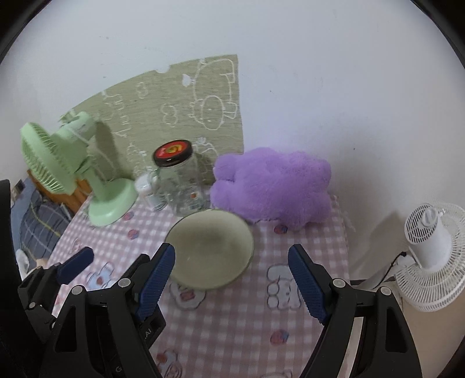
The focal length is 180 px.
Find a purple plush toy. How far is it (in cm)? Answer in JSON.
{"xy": [262, 184], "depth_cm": 28.8}
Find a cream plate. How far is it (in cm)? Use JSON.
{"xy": [212, 242], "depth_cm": 27.1}
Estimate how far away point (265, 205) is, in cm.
29.6
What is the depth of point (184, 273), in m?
0.221
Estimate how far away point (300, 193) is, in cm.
27.6
